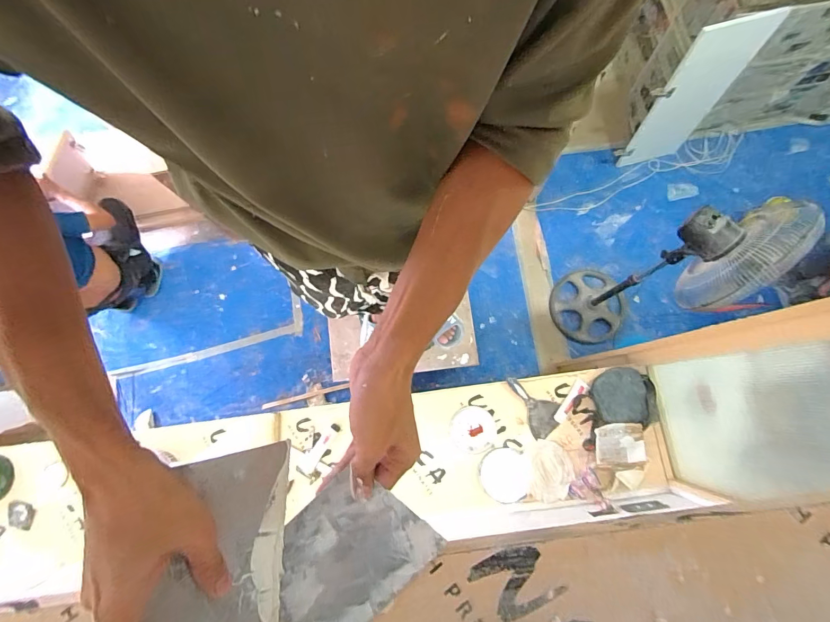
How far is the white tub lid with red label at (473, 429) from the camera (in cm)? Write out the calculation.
Edge pixels: (473, 405), (473, 453)
True size ≈ 16.5 cm
Size in the image = 453 − 405 = 48 px
Focal length ≈ 400 px
Distance from the camera = focal length × true size ÷ size in the image = 400 × 16.5 ÷ 48 = 137.5 cm
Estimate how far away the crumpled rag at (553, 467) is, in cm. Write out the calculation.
Edge pixels: (549, 440), (549, 503)
True size ≈ 21.1 cm
Size in the image = 503 − 440 = 63 px
Distance from the camera = focal length × true size ÷ size in the image = 400 × 21.1 ÷ 63 = 134.0 cm
